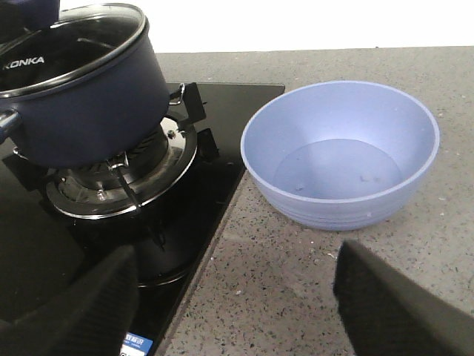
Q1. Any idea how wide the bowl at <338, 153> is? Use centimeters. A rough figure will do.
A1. 14

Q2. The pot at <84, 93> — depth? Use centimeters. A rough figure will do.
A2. 29

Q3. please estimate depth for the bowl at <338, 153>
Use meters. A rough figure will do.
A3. 0.35

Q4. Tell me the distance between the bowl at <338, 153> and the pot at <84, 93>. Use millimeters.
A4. 231

